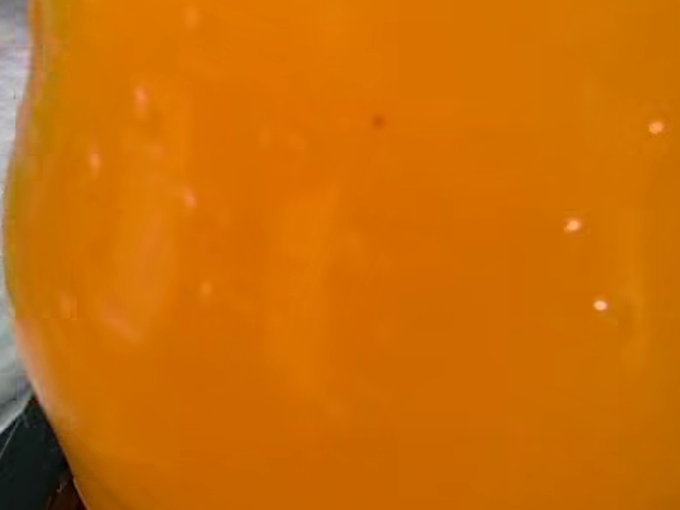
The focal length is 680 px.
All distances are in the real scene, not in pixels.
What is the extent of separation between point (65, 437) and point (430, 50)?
0.143 feet

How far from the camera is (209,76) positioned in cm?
4.9

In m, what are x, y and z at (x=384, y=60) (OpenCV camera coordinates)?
(0.003, -0.013, 0.047)

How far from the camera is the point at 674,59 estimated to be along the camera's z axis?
0.051 metres

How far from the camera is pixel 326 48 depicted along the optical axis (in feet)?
0.155

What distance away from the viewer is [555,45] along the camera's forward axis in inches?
1.89

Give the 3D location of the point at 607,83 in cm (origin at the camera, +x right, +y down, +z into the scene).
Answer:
(1.9, -1.2, 5.0)

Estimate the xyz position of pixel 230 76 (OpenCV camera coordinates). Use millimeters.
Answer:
(-8, -13, 49)

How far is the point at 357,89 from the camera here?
0.158ft

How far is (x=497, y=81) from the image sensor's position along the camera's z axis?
0.159ft

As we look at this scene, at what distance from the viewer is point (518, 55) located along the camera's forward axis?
0.157 feet

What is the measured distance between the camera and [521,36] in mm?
48

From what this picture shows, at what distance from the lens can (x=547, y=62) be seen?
0.159ft
